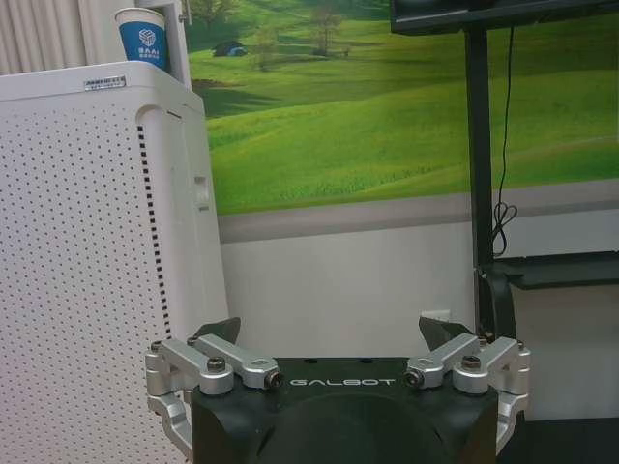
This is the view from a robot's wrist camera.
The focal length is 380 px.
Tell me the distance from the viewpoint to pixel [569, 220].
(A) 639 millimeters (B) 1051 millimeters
B
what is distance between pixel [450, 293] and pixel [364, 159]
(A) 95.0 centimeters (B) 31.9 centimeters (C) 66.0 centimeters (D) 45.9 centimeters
D
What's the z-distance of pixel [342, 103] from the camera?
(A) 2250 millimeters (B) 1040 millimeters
B
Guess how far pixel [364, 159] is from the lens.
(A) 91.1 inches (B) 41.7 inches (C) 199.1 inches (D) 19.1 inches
B
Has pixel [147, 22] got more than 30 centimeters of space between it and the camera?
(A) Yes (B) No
A
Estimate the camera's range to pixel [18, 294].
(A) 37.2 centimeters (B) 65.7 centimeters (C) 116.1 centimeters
B
